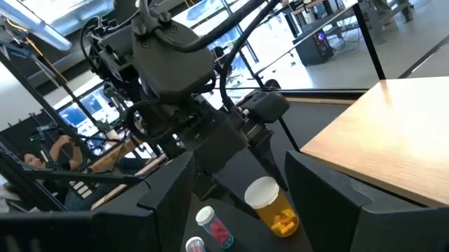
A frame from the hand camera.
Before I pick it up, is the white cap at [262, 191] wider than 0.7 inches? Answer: Yes.
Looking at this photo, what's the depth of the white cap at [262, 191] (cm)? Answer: 27.1
